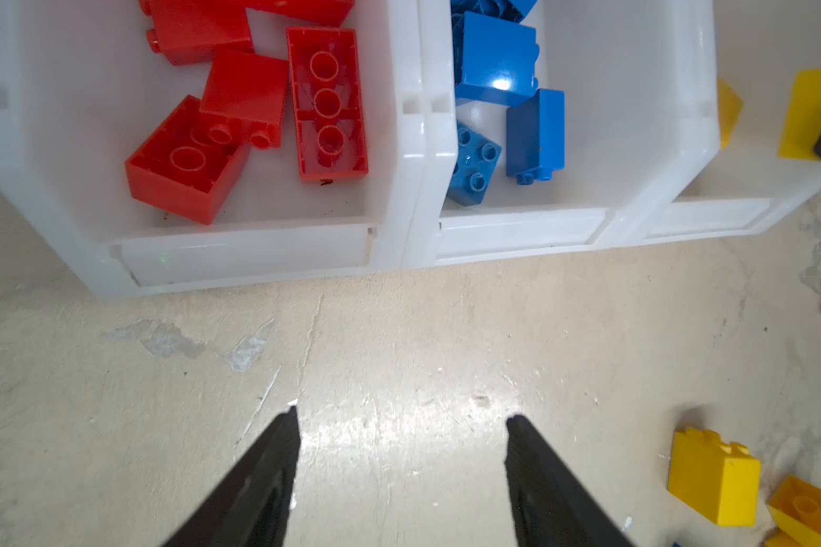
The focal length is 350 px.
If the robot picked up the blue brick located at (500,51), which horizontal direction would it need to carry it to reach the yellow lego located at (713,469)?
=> Right
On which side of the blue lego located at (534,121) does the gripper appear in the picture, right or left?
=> Left
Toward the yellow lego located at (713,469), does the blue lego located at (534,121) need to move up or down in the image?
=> Down
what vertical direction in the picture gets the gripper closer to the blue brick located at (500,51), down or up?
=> Up
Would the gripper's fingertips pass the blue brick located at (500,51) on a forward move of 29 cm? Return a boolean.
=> True
